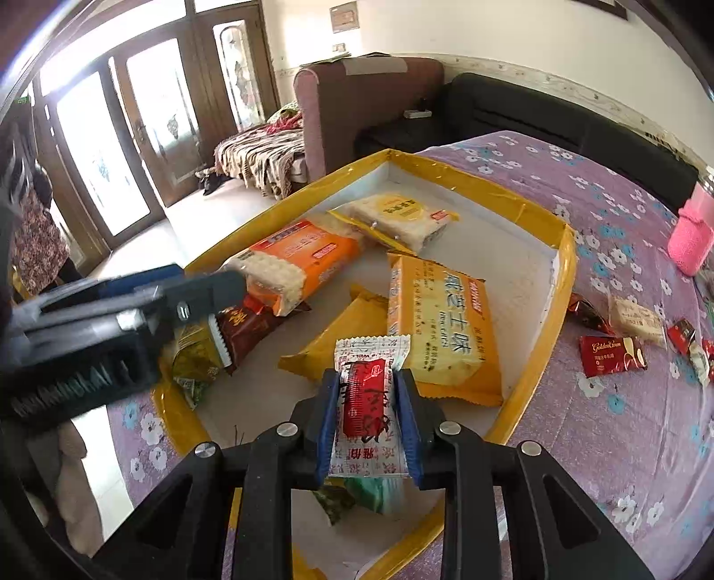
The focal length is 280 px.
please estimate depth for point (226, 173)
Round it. ~208 cm
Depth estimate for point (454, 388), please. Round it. ~14 cm
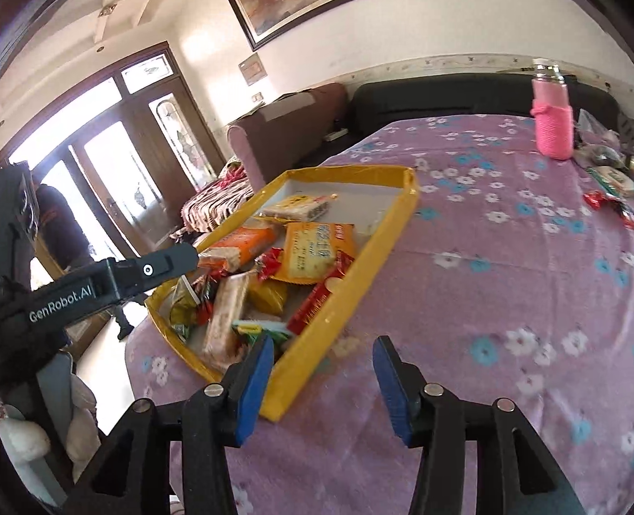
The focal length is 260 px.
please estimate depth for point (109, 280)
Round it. ~7 cm
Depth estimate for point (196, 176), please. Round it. ~294 cm
